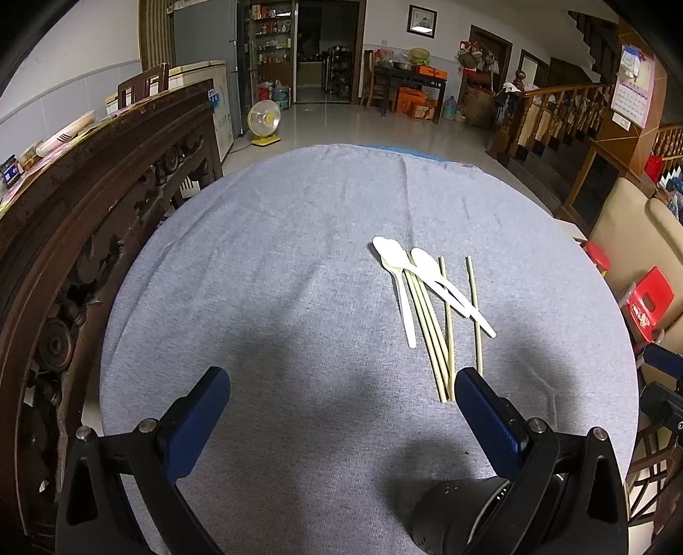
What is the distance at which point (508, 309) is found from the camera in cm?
31.8

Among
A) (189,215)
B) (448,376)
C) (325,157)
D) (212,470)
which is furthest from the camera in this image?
(325,157)

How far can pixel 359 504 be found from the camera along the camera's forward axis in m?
0.163

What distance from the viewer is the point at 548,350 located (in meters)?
0.275

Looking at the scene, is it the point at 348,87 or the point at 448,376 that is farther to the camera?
the point at 348,87

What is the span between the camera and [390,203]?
1.464 ft

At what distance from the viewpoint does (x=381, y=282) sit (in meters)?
0.333

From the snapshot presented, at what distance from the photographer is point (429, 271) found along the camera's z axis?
33.0cm

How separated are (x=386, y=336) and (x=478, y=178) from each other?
516 mm

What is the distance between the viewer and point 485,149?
2.946m

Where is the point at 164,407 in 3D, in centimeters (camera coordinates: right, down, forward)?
(-18.4, 13.1, 20.3)

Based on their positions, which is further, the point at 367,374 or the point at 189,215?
the point at 189,215

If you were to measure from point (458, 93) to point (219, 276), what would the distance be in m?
4.884

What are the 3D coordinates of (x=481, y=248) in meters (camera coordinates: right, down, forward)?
(0.233, -0.052, 0.396)

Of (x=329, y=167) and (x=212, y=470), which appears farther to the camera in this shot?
(x=329, y=167)

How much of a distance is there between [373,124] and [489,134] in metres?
2.215

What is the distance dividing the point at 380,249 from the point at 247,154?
91.36 inches

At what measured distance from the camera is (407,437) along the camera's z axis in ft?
0.683

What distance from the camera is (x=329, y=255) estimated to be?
1.175ft

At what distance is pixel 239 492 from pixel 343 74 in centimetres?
479.7

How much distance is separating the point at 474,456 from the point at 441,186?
1.618 feet

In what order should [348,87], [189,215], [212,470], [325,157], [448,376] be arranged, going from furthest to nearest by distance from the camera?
[348,87] → [325,157] → [189,215] → [448,376] → [212,470]

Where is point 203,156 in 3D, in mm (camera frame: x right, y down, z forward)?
(-368, -331, 587)
